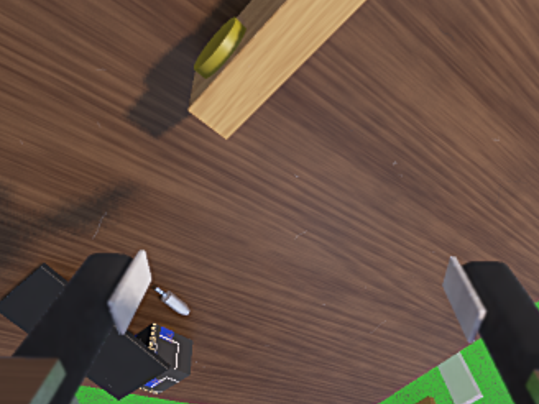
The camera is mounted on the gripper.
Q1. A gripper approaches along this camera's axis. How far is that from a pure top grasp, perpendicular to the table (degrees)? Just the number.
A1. 39

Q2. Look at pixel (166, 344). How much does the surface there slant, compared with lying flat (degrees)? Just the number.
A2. 90

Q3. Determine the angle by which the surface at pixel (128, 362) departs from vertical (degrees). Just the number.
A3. 72

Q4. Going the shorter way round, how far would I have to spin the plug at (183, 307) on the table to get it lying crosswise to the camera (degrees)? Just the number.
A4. 61

